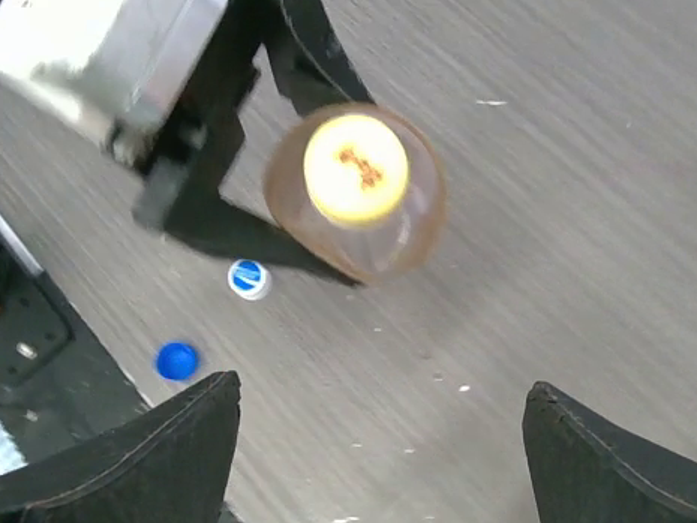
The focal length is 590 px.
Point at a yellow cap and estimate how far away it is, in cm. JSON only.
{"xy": [354, 158], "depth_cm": 16.5}
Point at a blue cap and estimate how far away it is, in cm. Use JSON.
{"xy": [179, 360], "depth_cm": 45.9}
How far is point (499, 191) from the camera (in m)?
0.471
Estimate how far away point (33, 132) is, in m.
0.526
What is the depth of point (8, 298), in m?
0.483
